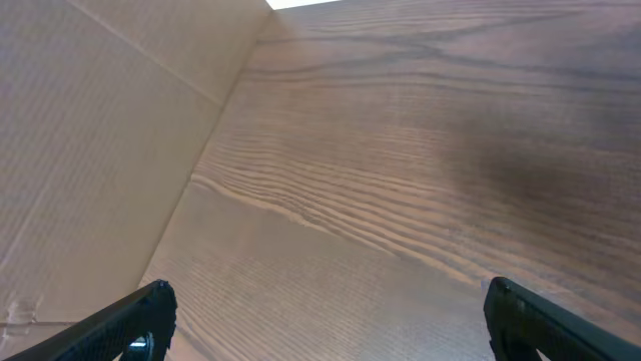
Compute the norm of the vector from the surface at (227, 99) to the surface at (15, 90). Answer: 27.6cm
From where the camera is, is the surface at (573, 27) the more distant one compared to the surface at (262, 158)? Yes or no? Answer: no
Can you tell how far the surface at (105, 126) is from the camera? Answer: 44.0cm
Between the surface at (446, 216) and the surface at (108, 284), what's closest to the camera? Answer: the surface at (446, 216)
